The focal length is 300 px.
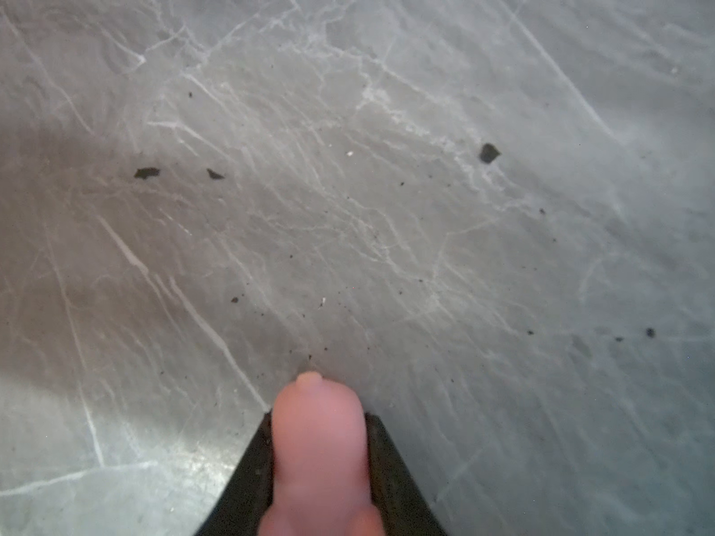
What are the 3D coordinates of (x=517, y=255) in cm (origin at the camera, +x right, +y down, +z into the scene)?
(5.3, -0.4, 11.0)

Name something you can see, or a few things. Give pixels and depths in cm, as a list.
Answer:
- tiny pink plastic pig [318,463]: 8.1 cm

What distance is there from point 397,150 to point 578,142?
6.2cm

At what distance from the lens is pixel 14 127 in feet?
0.37

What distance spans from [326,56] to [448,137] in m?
0.06

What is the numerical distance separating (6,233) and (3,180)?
2.3 centimetres

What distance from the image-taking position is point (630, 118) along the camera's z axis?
115mm

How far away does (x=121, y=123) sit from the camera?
114mm

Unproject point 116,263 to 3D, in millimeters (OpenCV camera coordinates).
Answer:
(-95, -2, 107)

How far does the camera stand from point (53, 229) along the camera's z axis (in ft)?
0.35

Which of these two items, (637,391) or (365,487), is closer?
(365,487)

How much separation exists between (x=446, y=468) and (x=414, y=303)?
5.0cm

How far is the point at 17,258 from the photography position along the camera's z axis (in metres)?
0.11

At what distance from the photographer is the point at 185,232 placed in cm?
10.9

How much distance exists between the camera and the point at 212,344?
0.342ft

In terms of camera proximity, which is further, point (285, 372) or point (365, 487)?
point (285, 372)

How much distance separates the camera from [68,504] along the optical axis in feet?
0.32
